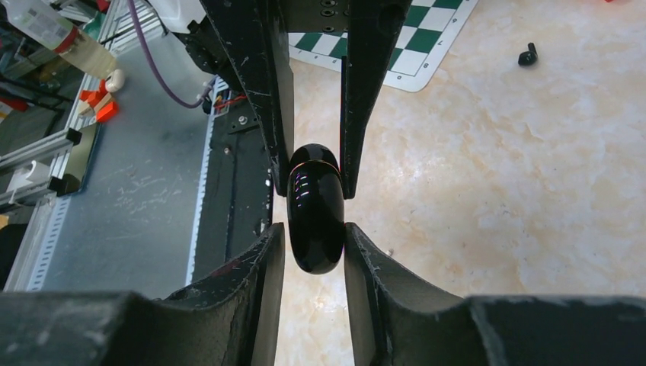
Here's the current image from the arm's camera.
Estimate the camera's range to the black earbud at (528, 57). (Unit: centimetres)
Answer: 35.4 cm
Lateral shift needed to align the end effector with the black earbud at (528, 57)? (Unit: centimetres)
Answer: Right 22.7 cm
